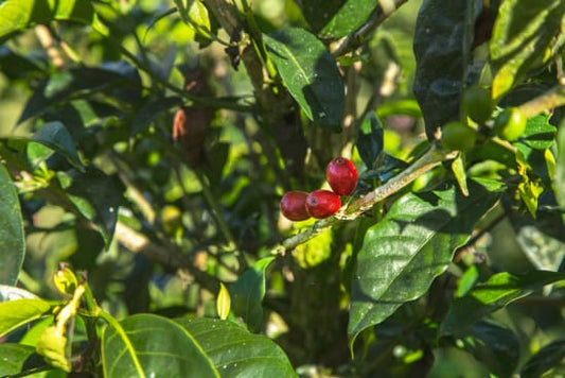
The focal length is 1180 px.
the cluster of red berries at x=322, y=196 depth from viewpoint - 46.6 cm.
the point at x=259, y=275 z distance from camera - 51.3 cm.
est. distance the brown branch at x=369, y=199 to the cluster of red berries at x=322, y=196 - 2.1 cm.
range to the red coffee cherry at x=341, y=175 - 47.4 cm.
camera range to the green leaf at x=413, y=247 - 48.8 cm.
the brown branch at x=369, y=199 observed depth - 45.4 cm.
range to the point at x=3, y=255 - 47.4 cm.
closer to viewer the point at x=348, y=148 vs the point at x=431, y=124 - The point at x=431, y=124.
